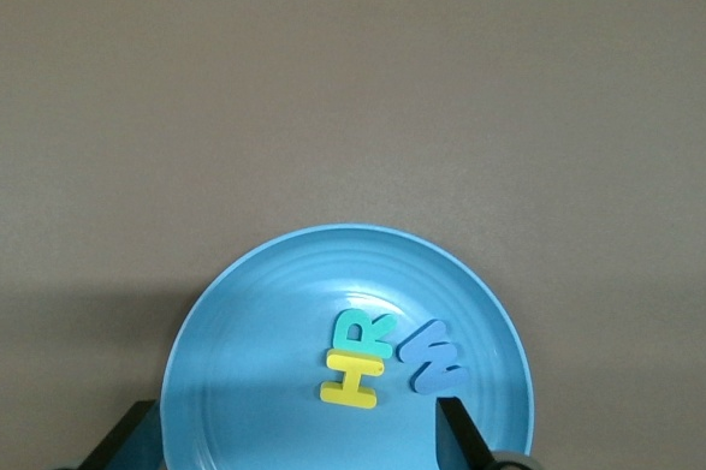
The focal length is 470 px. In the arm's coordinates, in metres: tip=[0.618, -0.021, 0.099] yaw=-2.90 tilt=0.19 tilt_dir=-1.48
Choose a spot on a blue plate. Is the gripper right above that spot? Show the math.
Blue plate: at (256, 451)
Going straight down, the gripper lands at: (303, 353)
Gap right in the picture ≈ -0.027 m
Gap up in the picture ≈ -0.053 m
Picture right, in the arm's axes = (cos(yaw), sin(yaw)) = (cos(-2.90), sin(-2.90)) = (-0.971, -0.239)
Picture up, in the arm's axes = (-sin(yaw), cos(yaw)) = (0.239, -0.971)
Move = gap right * picture right + gap up * picture up = -0.027 * (-0.971, -0.239) + (-0.053) * (0.239, -0.971) = (0.014, 0.058) m
Goal = tip + move = (0.618, -0.021) + (0.014, 0.058) = (0.632, 0.037) m
Length of the move = sqrt(0.014^2 + 0.058^2) = 0.060 m
Lined up (within 0.02 m)? 0.060 >= 0.02, so no
